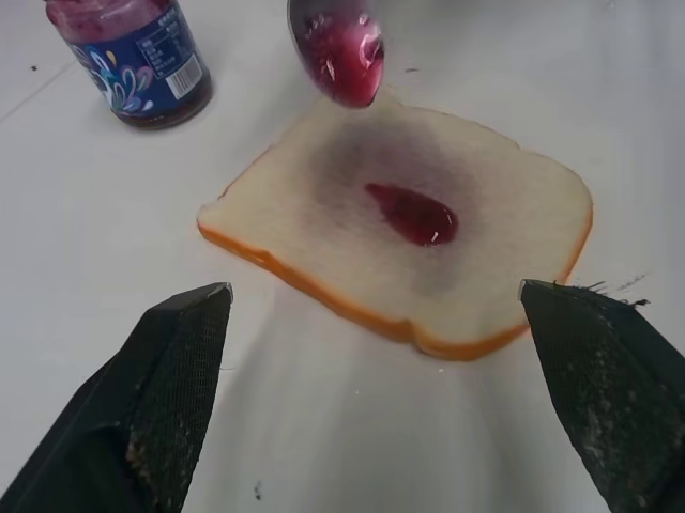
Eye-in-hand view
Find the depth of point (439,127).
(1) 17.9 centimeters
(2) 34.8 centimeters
1

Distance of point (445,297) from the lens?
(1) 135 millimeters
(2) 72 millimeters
1

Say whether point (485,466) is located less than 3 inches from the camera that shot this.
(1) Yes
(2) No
2

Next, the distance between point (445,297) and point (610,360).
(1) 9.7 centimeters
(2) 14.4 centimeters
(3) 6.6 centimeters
3

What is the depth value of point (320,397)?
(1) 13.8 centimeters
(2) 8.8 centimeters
1

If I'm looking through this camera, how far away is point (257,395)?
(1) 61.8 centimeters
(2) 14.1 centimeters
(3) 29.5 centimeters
2

